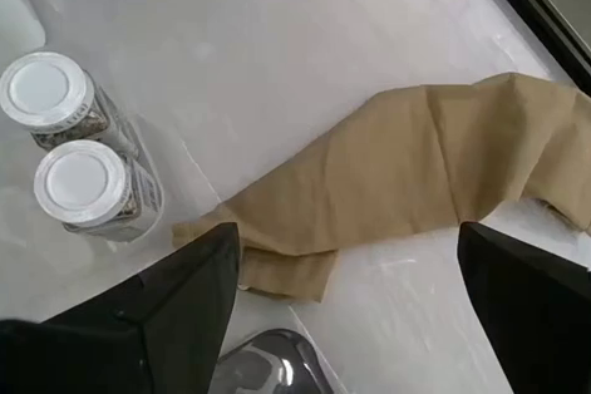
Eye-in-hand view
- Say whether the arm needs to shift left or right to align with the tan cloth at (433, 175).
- Hmm, right.
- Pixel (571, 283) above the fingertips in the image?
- No.
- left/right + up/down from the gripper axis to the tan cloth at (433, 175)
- Go 3.6 inches to the right and 2.7 inches down.
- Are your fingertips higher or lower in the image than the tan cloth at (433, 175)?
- In the image, the fingertips appear lower than the tan cloth at (433, 175).
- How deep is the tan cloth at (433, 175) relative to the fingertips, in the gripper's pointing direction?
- Around 8.9 inches to go.
